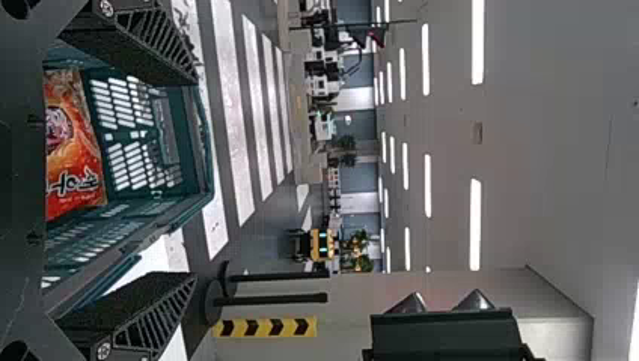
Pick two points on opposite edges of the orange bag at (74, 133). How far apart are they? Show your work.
Real span ≈ 16.7 cm
Endpoints: (74, 69), (76, 209)
Apparent span = √((76 - 74)² + (209 - 69)²) = 140 px
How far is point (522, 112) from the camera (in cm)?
293.7
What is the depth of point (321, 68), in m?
8.773
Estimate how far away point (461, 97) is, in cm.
437.2
